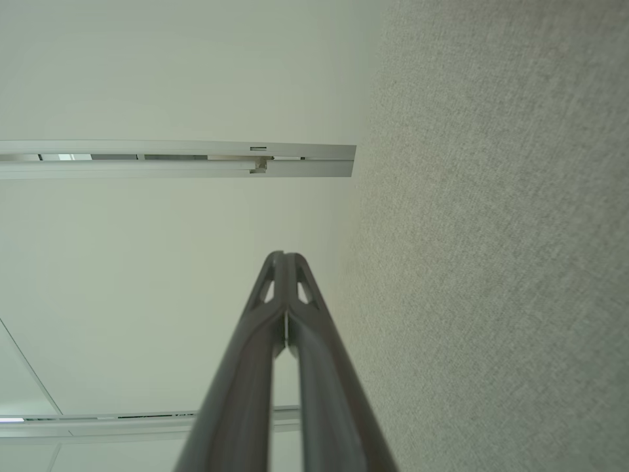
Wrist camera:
From where the picture was taken, the spot at pixel 309,102 is about 58.3 cm away.
Compared with the spot at pixel 452,87, the spot at pixel 185,231 is farther from the lens by 44.3 cm.
Seen from the camera, the spot at pixel 412,268 lies at a depth of 25.8 cm.
Straight-line distance, the spot at pixel 185,231 to the spot at pixel 309,102: 35.4 cm.
The direct distance between the spot at pixel 391,97 and the spot at pixel 557,450 works out to 26.9 cm.
The direct distance between the spot at pixel 312,25 and the spot at pixel 452,87 works out to 41.5 cm.
When the spot at pixel 312,25 and the spot at pixel 557,450 are compared by distance to the camera, the closer is the spot at pixel 557,450.
